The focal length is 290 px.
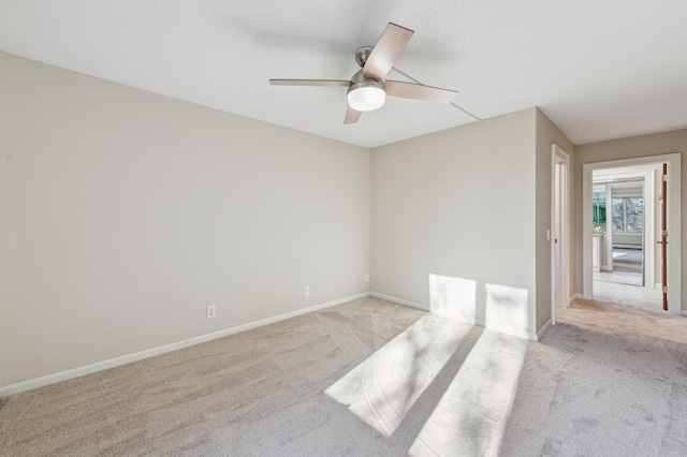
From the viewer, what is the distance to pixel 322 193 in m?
4.18

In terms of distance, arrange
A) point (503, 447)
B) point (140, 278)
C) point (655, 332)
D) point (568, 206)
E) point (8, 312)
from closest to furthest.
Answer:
point (503, 447) < point (8, 312) < point (140, 278) < point (655, 332) < point (568, 206)

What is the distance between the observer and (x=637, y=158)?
4160 mm

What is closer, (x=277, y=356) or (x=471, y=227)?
(x=277, y=356)

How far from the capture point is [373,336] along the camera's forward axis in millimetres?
3189

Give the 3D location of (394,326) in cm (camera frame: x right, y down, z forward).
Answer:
(60, 116, 347)

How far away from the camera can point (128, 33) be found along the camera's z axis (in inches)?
74.3

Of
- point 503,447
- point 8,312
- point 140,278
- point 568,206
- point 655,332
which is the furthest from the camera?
point 568,206

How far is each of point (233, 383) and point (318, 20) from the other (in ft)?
8.59

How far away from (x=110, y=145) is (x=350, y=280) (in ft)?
10.9

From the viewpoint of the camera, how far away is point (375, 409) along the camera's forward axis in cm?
197

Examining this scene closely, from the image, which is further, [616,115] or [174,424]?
[616,115]

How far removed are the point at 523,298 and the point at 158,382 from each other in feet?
11.5

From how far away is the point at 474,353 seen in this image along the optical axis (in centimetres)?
279

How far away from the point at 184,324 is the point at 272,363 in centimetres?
105

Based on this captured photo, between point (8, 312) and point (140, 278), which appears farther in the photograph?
point (140, 278)

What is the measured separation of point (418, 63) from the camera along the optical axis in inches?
86.4

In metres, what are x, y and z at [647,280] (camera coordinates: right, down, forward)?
(5.63, 0.96, 5.42)

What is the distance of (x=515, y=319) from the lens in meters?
3.19

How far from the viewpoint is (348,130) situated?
3865mm

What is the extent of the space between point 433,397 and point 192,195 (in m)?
2.82

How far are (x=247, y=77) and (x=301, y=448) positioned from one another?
2.69 meters

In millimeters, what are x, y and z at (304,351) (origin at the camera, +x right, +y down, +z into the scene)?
(-382, 1200, 2857)
